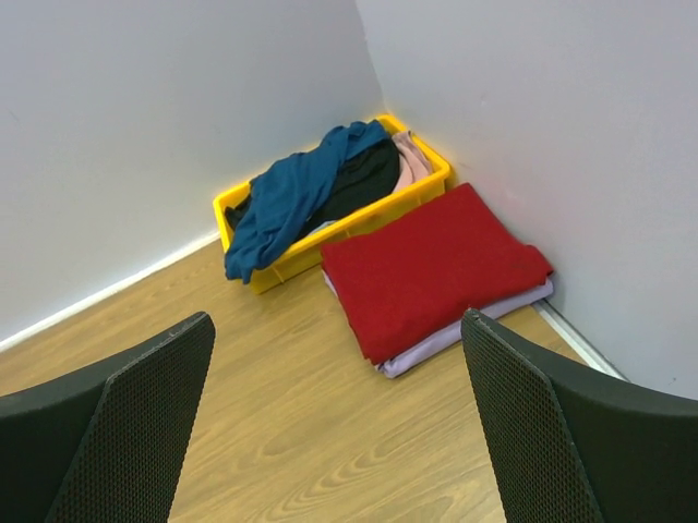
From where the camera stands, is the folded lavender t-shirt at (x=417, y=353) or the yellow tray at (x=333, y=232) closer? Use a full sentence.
Depth-wise, of the folded lavender t-shirt at (x=417, y=353) and the yellow tray at (x=333, y=232), the nearer is the folded lavender t-shirt.
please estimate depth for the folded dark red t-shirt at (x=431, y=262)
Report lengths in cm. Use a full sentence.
The folded dark red t-shirt at (x=431, y=262) has a depth from the camera of 56.1 centimeters.
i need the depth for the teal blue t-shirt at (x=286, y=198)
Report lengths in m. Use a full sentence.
From where the picture was taken, the teal blue t-shirt at (x=286, y=198) is about 0.654 meters away.
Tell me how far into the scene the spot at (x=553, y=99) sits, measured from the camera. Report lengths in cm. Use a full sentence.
The range from the camera to the spot at (x=553, y=99) is 39.0 centimeters.
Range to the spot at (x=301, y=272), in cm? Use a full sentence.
The camera is separated from the spot at (x=301, y=272) by 68.0 centimeters.
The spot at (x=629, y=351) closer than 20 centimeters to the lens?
No.
